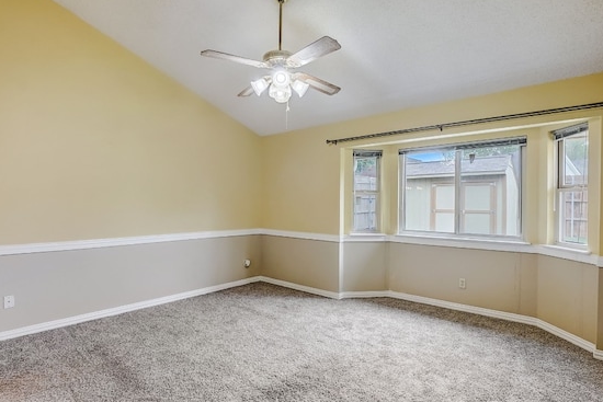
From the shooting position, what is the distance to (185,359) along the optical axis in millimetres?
2758

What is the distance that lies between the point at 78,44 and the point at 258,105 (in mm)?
2020

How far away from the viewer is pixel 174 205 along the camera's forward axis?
14.5 feet

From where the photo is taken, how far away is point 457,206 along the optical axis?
4.17 m

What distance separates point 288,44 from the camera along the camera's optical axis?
3320 mm

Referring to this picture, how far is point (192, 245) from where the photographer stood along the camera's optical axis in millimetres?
4612

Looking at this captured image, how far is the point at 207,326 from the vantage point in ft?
11.4

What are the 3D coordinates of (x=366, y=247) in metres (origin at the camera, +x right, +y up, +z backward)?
(0.89, -0.62, -4.59)

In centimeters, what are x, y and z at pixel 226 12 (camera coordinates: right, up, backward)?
(-67, 169, -312)

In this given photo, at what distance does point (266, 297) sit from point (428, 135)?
2.87m

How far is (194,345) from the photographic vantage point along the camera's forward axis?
303cm

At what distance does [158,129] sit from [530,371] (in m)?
4.45

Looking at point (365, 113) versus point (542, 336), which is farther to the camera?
point (365, 113)

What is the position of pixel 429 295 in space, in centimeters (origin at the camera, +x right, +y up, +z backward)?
(160, -118, -420)

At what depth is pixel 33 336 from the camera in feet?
10.7

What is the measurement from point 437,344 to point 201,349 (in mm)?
2085

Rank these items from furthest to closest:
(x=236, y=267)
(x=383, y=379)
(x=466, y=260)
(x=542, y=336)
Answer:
(x=236, y=267)
(x=466, y=260)
(x=542, y=336)
(x=383, y=379)

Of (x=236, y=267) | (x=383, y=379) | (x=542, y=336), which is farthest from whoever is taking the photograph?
(x=236, y=267)

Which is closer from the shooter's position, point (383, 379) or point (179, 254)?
point (383, 379)

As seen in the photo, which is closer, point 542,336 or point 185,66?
point 542,336

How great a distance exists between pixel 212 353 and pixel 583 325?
3.23 metres

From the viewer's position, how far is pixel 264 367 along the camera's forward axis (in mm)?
2629

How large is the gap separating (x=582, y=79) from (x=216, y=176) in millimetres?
4193
